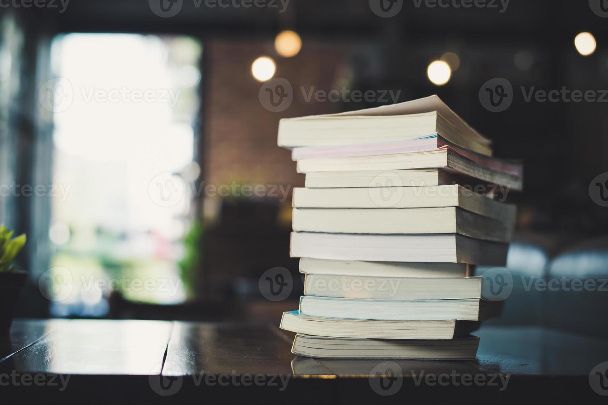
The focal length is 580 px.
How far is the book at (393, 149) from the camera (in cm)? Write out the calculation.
Opposite edges: (292, 149), (521, 165)
Real size ~ 31.4 cm
Size in pixels = sqrt((521 - 292)**2 + (165 - 149)**2) = 230 px
Distance = focal length * real size / size in pixels = 580 * 31.4 / 230 = 79.2 cm
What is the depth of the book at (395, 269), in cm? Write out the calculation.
Opposite edges: (299, 266), (469, 272)
Real size ~ 22.5 cm
Size in pixels = sqrt((469 - 299)**2 + (272 - 266)**2) = 170 px
Distance = focal length * real size / size in pixels = 580 * 22.5 / 170 = 76.8 cm
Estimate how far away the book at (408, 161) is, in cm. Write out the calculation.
Opposite edges: (301, 160), (522, 177)
Real size ~ 29.8 cm
Size in pixels = sqrt((522 - 301)**2 + (177 - 160)**2) = 222 px
Distance = focal length * real size / size in pixels = 580 * 29.8 / 222 = 77.9 cm
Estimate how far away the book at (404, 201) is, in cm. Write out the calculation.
Opposite edges: (292, 190), (514, 206)
Real size ~ 29.0 cm
Size in pixels = sqrt((514 - 292)**2 + (206 - 190)**2) = 223 px
Distance = focal length * real size / size in pixels = 580 * 29.0 / 223 = 75.4 cm
